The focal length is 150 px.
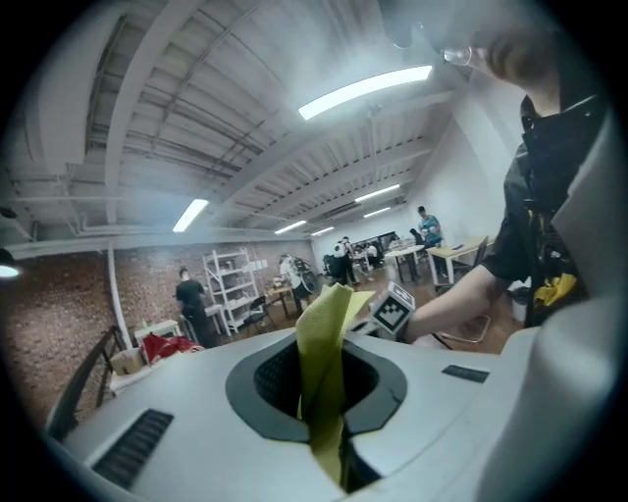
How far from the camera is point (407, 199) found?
4.560m

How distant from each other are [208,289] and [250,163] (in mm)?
3106

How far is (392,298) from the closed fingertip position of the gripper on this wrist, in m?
0.205

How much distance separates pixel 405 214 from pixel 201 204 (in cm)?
564.5

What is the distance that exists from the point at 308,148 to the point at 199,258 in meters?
3.528

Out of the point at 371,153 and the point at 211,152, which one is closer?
the point at 211,152

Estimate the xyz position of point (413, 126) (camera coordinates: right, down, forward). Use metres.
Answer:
(1.768, -2.205, 1.876)

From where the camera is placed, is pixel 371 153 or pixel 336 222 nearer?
pixel 371 153

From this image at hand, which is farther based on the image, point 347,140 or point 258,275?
point 258,275

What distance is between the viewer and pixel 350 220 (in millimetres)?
5391

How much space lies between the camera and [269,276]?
17.154ft

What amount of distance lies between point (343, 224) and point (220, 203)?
420.0cm

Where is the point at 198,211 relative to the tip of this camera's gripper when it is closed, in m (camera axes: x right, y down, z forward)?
(-1.763, -0.652, 1.774)

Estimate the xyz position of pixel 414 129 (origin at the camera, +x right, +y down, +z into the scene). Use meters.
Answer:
(1.841, -2.221, 1.953)

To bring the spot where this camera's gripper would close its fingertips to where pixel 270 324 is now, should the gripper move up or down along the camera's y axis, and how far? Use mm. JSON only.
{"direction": "down", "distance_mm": 1584}

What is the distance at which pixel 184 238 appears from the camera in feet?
9.643

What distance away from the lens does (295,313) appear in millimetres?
3422

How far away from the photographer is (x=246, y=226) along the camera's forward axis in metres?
4.389

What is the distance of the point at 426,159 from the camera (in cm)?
280.3

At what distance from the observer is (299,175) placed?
2.955 metres

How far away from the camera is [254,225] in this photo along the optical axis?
4.275 metres

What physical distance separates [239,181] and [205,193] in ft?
2.976

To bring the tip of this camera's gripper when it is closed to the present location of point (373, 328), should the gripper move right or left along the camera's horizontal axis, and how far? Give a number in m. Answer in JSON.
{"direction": "right", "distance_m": 0.113}

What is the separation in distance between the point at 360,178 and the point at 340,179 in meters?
1.104

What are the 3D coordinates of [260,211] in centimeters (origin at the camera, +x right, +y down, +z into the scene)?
(-156.1, -114.5, 410.1)

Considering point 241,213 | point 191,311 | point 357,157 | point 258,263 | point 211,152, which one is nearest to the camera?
point 211,152

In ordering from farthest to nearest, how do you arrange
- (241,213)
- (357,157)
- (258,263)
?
(258,263) > (241,213) > (357,157)
